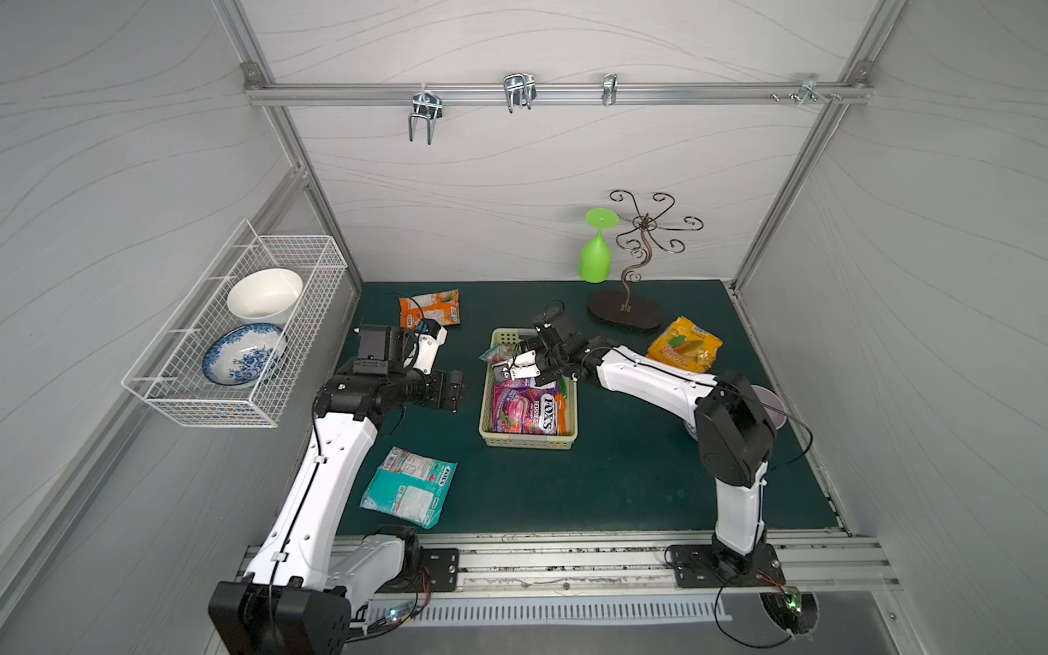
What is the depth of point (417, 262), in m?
1.19
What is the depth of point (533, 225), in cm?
113.1
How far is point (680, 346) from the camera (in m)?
1.04
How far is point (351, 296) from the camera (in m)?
1.25
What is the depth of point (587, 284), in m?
1.01
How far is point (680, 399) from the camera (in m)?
0.54
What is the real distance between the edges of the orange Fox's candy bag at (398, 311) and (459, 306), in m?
0.17
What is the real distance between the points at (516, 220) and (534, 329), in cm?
49.6
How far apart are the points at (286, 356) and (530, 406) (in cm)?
49.4
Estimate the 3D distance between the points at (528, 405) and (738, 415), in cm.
47.2
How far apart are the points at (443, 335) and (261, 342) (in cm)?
30.1
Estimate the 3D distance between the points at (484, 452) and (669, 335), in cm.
56.4
